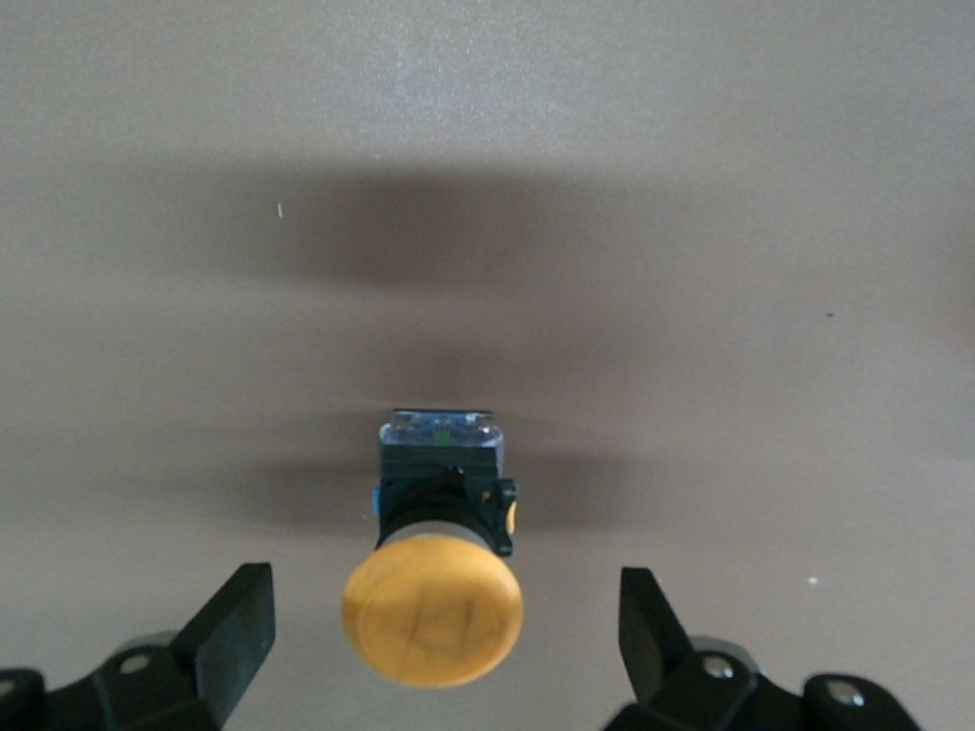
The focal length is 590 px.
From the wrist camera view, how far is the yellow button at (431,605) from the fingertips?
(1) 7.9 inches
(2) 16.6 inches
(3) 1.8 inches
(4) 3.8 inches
3
